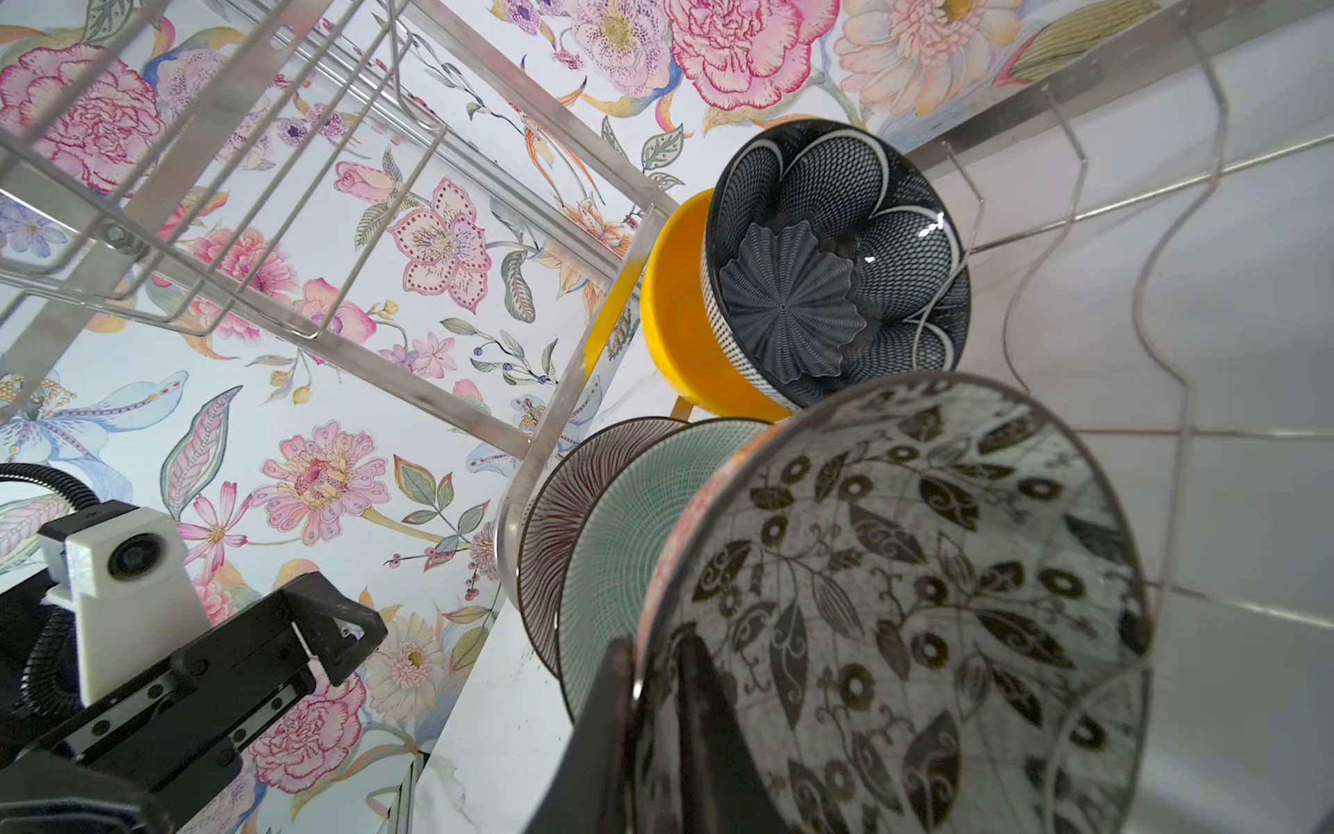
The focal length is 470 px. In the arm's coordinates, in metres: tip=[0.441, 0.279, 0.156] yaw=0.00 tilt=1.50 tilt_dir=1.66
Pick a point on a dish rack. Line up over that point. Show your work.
Dish rack: at (275, 53)
Spot straight below the gripper: (863, 757)
Gap right in the image ≈ -0.020 m
Gap up in the image ≈ 0.194 m
Image right, in the arm's axes = (cos(yaw), sin(yaw)) = (cos(0.00), sin(0.00)) = (1.000, 0.000)
Image up, in the arm's axes = (-sin(yaw), cos(yaw)) = (0.000, 1.000)
Move = gap right × image right + gap up × image up = -0.020 × (1.000, 0.000) + 0.194 × (0.000, 1.000) = (-0.020, 0.194) m
Goal = tip + move = (0.441, 0.279) + (-0.020, 0.194) = (0.421, 0.473) m
Distance to move = √((-0.020)² + 0.194²) = 0.195 m
Lined up already (within 0.02 m)? 0.195 ≥ 0.02, so no
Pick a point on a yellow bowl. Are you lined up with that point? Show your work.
Yellow bowl: at (688, 354)
Spot straight below the gripper: (863, 757)
Gap right in the image ≈ 0.006 m (measured in the arm's xy plane; from this camera angle, the point appears left of the landing spot)
Gap up in the image ≈ 0.137 m
Image right, in the arm's axes = (cos(yaw), sin(yaw)) = (cos(0.00), sin(0.00)) = (1.000, 0.000)
Image up, in the arm's axes = (-sin(yaw), cos(yaw)) = (0.000, 1.000)
Move = gap right × image right + gap up × image up = 0.006 × (1.000, 0.000) + 0.137 × (0.000, 1.000) = (0.006, 0.137) m
Goal = tip + move = (0.441, 0.279) + (0.006, 0.137) = (0.447, 0.416) m
Distance to move = √(0.006² + 0.137²) = 0.137 m
Lined up (within 0.02 m)? 0.137 ≥ 0.02, so no
